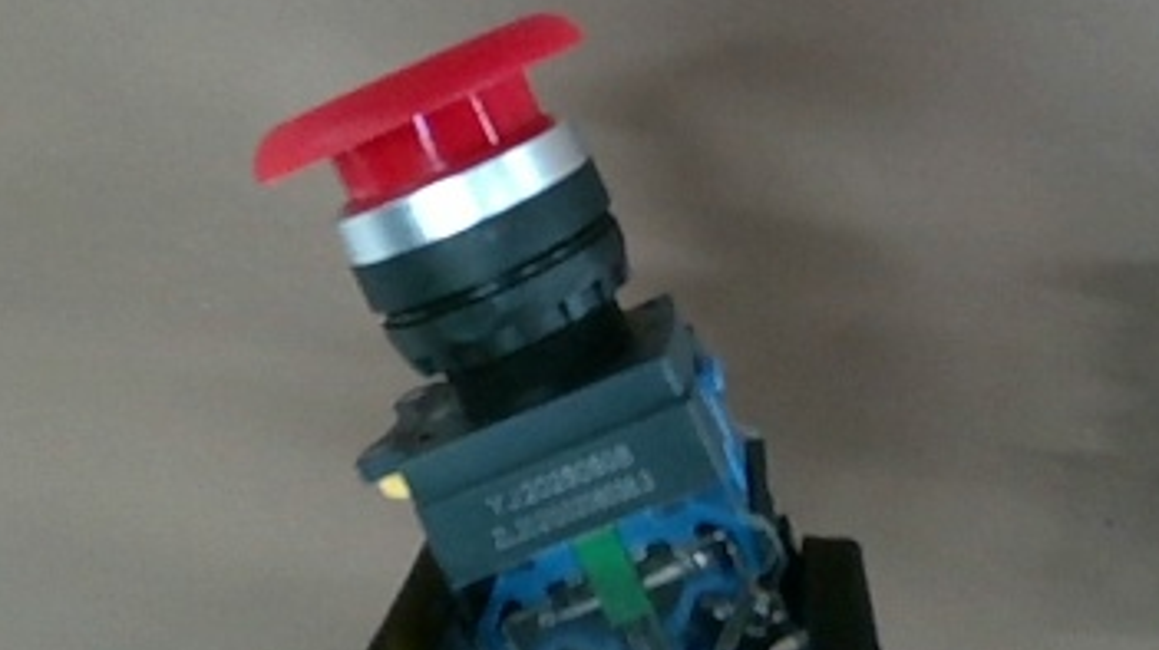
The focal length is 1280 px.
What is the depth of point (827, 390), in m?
0.252
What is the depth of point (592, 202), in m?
0.144
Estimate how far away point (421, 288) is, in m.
0.136
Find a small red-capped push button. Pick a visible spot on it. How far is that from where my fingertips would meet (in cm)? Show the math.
Where the fingertips would meet: pixel (650, 615), depth ≈ 16.4 cm
Small red-capped push button: pixel (444, 113), depth ≈ 13.7 cm
Ahead = object depth - fingertip depth = 13.7 - 16.4 = -2.7 cm
Right of the fingertips ≈ -2.0 cm
Down from the fingertips ≈ -6.4 cm
Total distance = √(ahead² + right² + down²) = √((-2.7)² + (-2.0)² + (-6.4)²) = 7.2 cm
